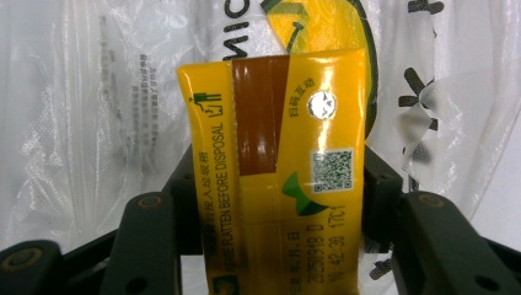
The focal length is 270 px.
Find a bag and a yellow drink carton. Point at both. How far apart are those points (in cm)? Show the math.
Bag: at (92, 123), depth ≈ 15.3 cm
Yellow drink carton: at (277, 141), depth ≈ 6.5 cm
Gap across the image ≈ 10.1 cm
Depth gap = 15.3 − 6.5 = 8.8 cm
Straight-line distance = √(gap across the image² + depth gap²) = √(10.1² + 8.8²) = 13.4 cm
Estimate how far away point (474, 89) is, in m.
0.148
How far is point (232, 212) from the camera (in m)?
0.071
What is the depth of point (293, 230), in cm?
7.1
